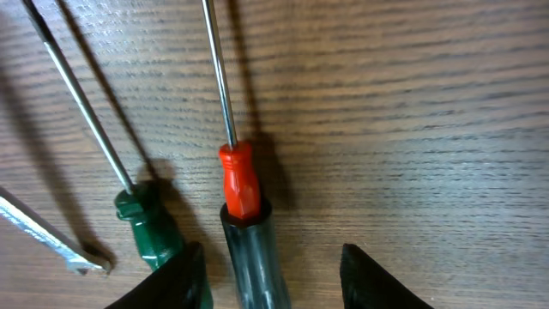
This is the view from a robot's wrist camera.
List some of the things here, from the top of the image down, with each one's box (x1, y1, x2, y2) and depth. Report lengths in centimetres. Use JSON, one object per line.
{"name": "red and black screwdriver", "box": [202, 0, 291, 309], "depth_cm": 8.9}
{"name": "silver metal tool", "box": [22, 0, 134, 195], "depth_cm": 7.6}
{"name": "silver metal tool", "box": [202, 0, 238, 148], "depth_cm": 7.9}
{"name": "green screwdriver", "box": [23, 0, 213, 309], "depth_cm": 10.5}
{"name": "silver metal tool", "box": [0, 187, 111, 275], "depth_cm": 12.7}

